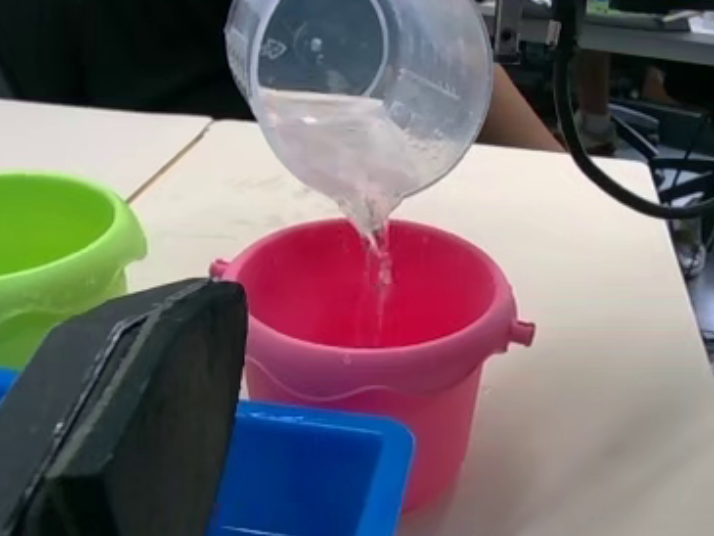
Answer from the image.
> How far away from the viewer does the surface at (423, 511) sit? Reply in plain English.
The surface at (423, 511) lies at roughly 29.9 cm from the camera.
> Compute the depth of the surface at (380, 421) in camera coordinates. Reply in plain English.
The distance between the lens and the surface at (380, 421) is 23.3 cm.
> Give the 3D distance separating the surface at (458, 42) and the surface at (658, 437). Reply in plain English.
The vector from the surface at (458, 42) to the surface at (658, 437) has a length of 19.5 cm.
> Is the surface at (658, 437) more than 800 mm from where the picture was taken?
no
